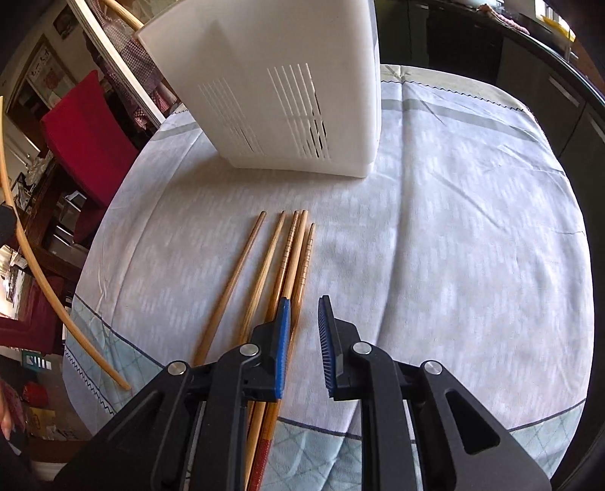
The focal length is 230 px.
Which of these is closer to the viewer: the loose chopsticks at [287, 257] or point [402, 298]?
point [402, 298]
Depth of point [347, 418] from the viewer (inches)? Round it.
4
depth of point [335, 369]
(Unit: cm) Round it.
7
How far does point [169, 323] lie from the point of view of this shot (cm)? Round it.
16
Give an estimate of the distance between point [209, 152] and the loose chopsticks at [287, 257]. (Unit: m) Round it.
0.17
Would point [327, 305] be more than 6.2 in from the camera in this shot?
no
